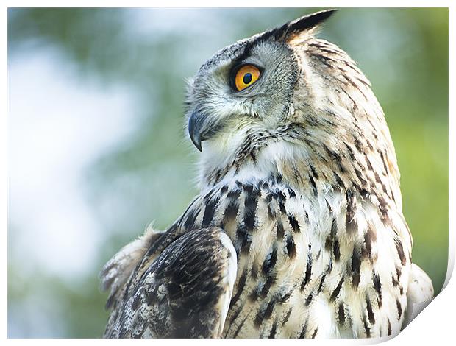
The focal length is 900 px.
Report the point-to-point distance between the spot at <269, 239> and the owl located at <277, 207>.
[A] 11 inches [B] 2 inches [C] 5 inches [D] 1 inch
[D] 1 inch
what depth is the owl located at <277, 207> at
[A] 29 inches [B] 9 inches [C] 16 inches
[A] 29 inches
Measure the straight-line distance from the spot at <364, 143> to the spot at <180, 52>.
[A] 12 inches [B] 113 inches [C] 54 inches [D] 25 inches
[A] 12 inches
